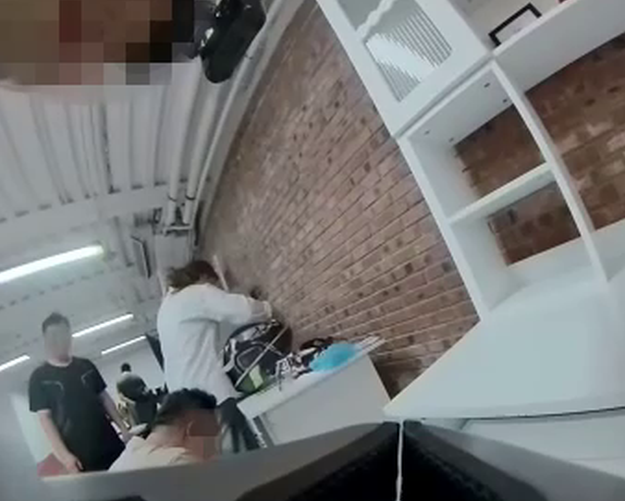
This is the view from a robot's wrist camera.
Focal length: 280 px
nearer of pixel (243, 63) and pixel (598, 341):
Pixel (598, 341)
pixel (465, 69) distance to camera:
486 mm
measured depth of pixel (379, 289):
1278 mm
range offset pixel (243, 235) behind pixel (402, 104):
1887 mm
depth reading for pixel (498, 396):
247 mm
